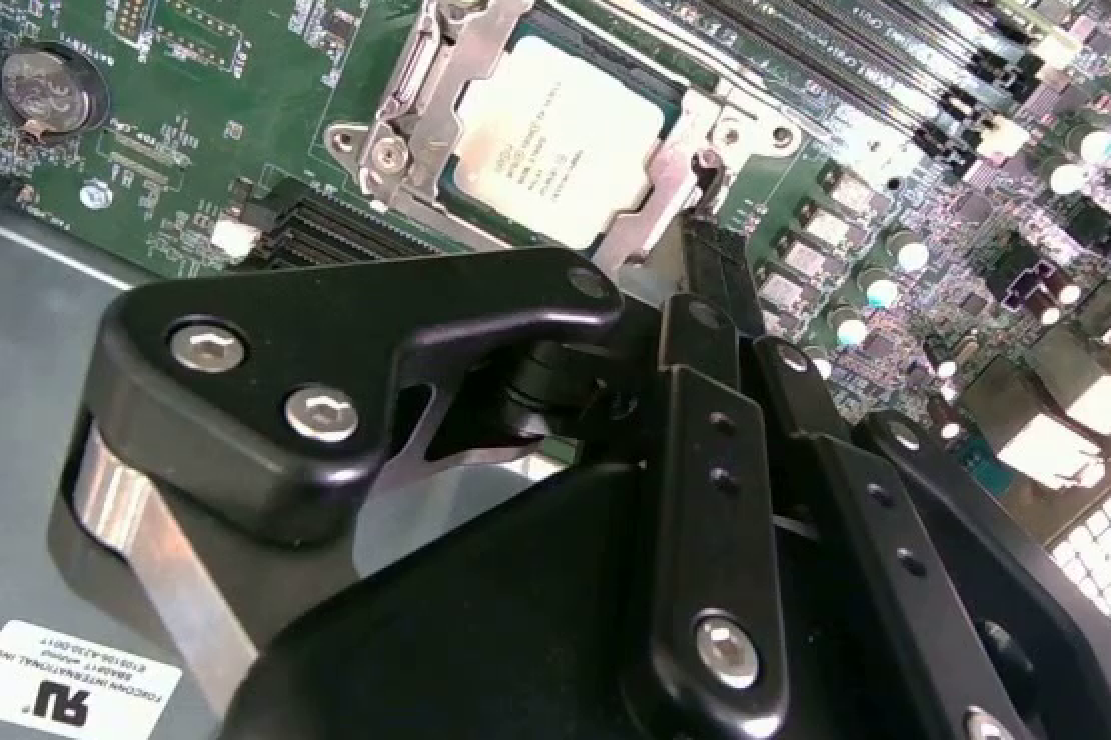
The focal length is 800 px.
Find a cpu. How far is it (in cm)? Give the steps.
Pixel: (557, 133)
Opposite edges: (468, 92), (642, 196)
Apparent span = √((642 − 468)² + (196 − 92)²) = 203 px
Real span ≈ 4.8 cm
Depth = focal length × real span / apparent span = 800 × 4.8 / 203 = 18.9 cm
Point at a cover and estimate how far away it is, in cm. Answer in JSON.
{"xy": [425, 57], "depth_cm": 18.3}
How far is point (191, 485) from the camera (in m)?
0.070
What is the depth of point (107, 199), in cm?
20.7
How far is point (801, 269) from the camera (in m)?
0.206
